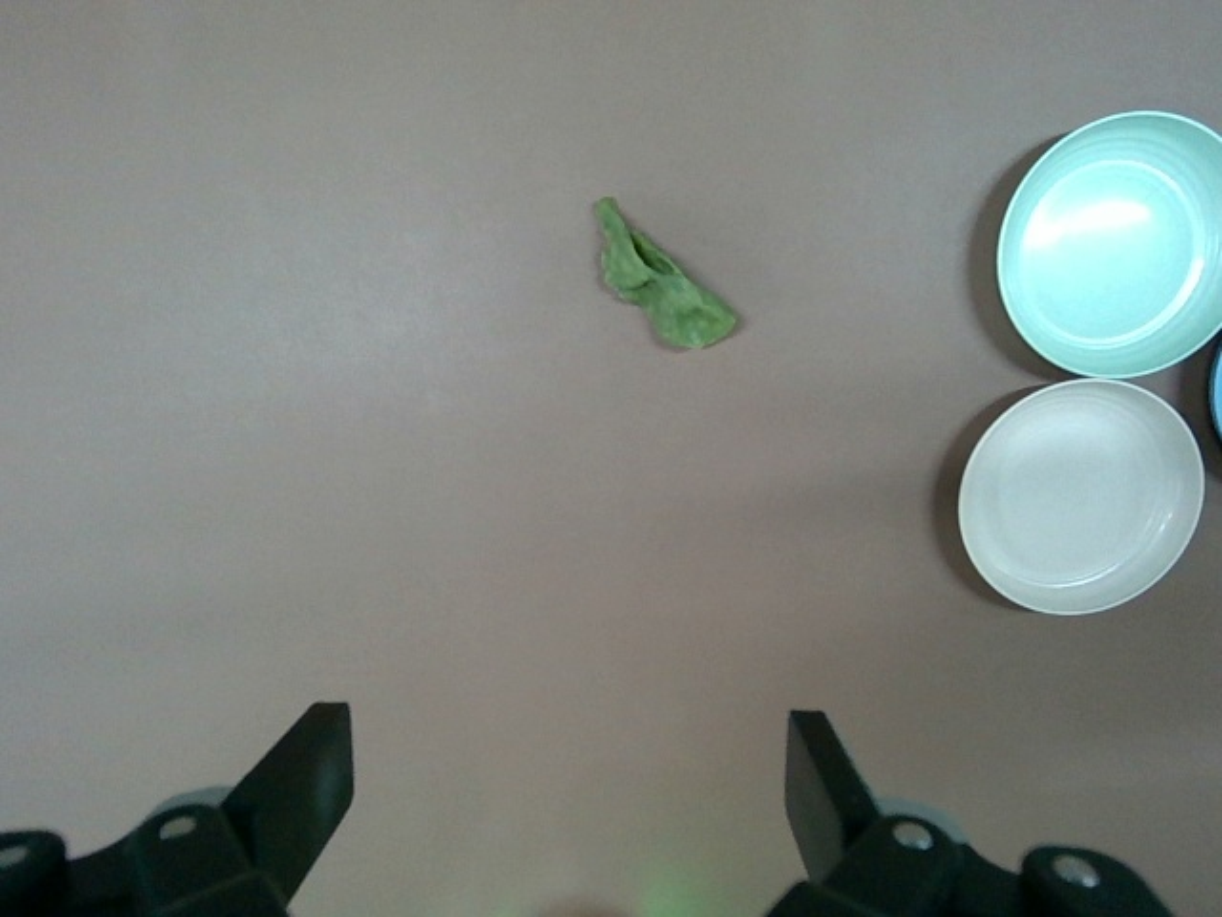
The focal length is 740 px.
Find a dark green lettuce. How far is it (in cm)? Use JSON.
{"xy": [661, 302], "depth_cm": 57.5}
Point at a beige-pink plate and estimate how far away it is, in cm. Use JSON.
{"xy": [1083, 497], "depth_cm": 61.4}
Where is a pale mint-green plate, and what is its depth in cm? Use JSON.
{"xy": [1117, 239], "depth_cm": 57.8}
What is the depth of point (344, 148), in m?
0.581
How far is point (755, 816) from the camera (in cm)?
68.1
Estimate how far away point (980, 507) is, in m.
0.612
